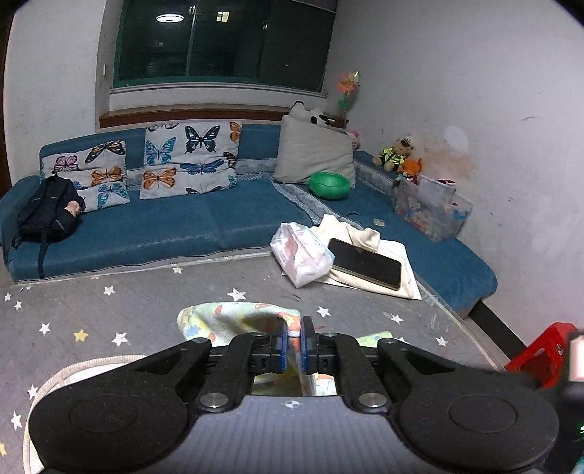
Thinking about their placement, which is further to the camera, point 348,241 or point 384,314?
point 348,241

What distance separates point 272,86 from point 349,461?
8.715 ft

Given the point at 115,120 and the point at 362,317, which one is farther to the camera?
the point at 115,120

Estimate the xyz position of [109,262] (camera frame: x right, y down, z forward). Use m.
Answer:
(-0.787, 0.022, 0.972)

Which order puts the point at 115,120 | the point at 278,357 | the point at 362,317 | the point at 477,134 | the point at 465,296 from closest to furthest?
1. the point at 278,357
2. the point at 362,317
3. the point at 465,296
4. the point at 477,134
5. the point at 115,120

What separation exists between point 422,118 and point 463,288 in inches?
47.06

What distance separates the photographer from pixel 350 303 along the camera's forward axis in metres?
0.473

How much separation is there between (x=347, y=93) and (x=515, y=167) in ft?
4.506

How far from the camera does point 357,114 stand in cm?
208.8

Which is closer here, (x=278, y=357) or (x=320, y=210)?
(x=278, y=357)

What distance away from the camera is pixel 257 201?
4.957ft

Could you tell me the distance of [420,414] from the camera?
51mm

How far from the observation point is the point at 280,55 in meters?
2.071

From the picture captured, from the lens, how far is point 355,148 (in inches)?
82.92

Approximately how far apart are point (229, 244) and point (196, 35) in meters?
2.006

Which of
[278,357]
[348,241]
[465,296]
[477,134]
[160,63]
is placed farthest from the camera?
[160,63]

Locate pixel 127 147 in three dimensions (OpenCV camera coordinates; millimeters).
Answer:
(-995, -659, 1317)

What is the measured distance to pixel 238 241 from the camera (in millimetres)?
1242

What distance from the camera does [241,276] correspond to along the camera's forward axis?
491 millimetres

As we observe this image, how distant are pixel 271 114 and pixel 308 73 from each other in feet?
3.001

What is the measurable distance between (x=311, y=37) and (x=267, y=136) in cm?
146.2

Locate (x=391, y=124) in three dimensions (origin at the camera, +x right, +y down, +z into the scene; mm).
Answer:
(742, -1012, 1792)

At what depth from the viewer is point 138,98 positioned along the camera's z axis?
5.483 feet
